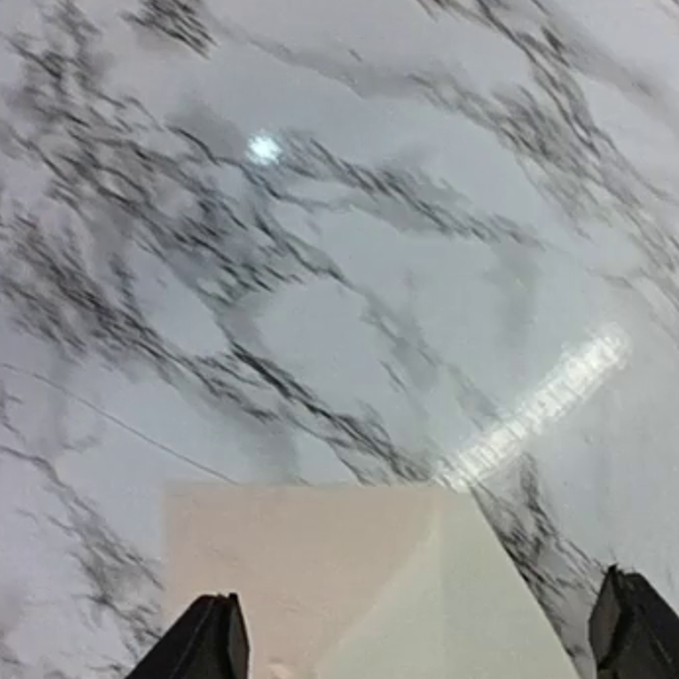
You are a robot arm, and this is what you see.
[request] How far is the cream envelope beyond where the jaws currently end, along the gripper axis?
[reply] Approx. 3.4 in.
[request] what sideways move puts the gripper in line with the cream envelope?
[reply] It comes to 0.1 in to the right.
